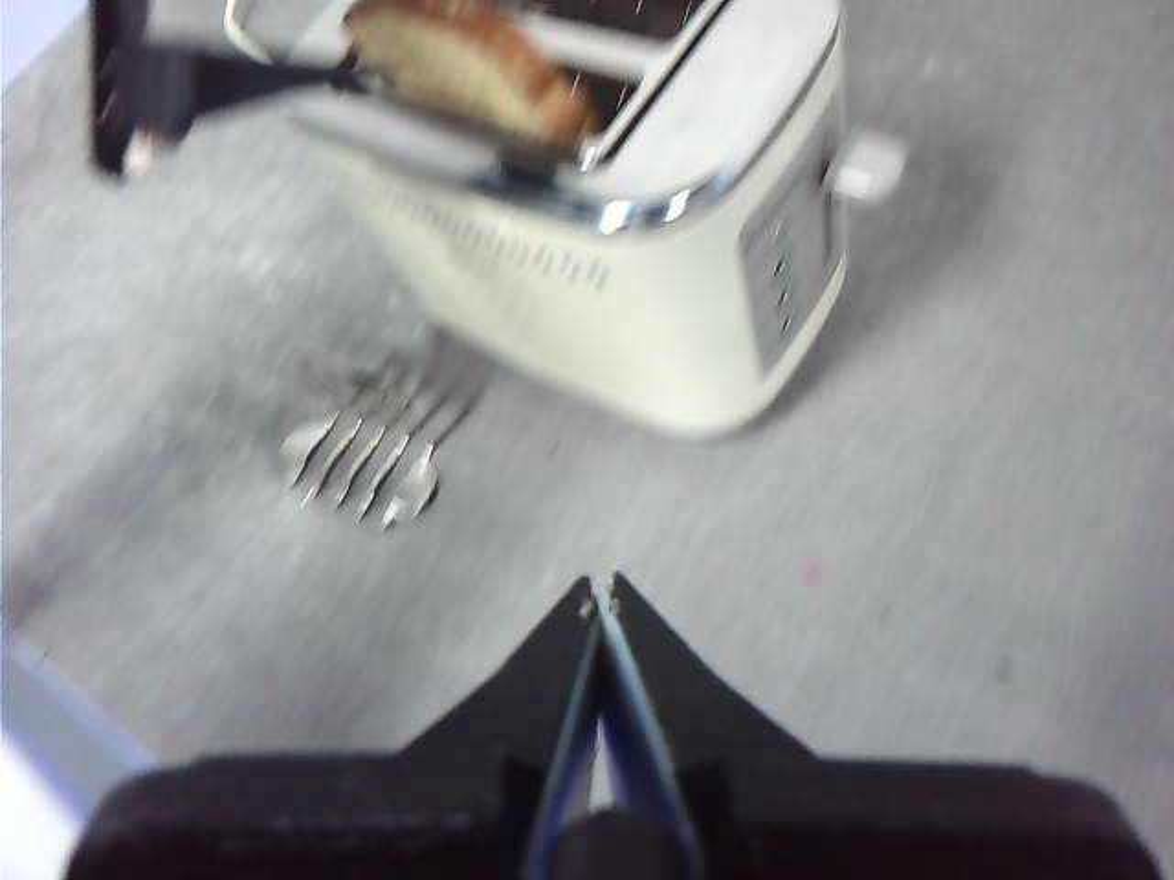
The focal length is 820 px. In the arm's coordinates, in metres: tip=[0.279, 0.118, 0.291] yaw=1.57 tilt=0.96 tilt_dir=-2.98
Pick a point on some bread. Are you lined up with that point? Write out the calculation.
Bread: pixel (454, 55)
Going straight down, the gripper lands at: (734, 855)
Error right in the image ≈ -0.074 m
Error up in the image ≈ 0.255 m
Image right, in the arm's axes = (cos(yaw), sin(yaw)) = (cos(1.57), sin(1.57)) = (0.001, 1.000)
Image up, in the arm's axes = (-sin(yaw), cos(yaw)) = (-1.000, 0.001)
Move = error right * image right + error up * image up = -0.074 * (0.001, 1.000) + 0.255 * (-1.000, 0.001) = (-0.255, -0.074) m
New position = tip + move = (0.279, 0.118) + (-0.255, -0.074) = (0.024, 0.044) m
Distance to move = sqrt((-0.255)^2 + (-0.074)^2) = 0.266 m
Lined up (within 0.02 m)? 0.266 >= 0.02, so no
